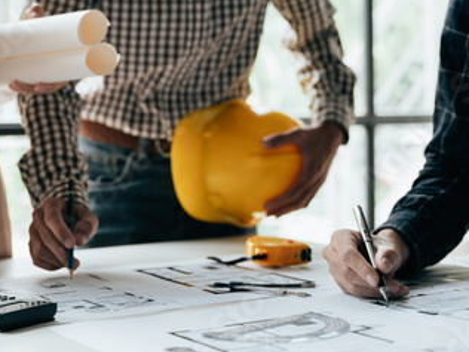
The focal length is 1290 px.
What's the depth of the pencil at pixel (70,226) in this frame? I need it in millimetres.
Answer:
1936 millimetres
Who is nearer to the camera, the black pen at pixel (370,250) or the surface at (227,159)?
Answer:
The black pen at pixel (370,250)
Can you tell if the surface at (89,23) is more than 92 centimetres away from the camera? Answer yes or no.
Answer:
Yes
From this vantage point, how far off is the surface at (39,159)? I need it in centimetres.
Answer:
207.9 centimetres
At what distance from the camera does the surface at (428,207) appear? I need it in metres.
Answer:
1.870 metres
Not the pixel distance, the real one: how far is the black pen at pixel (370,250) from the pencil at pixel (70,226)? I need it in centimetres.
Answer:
47.4 centimetres
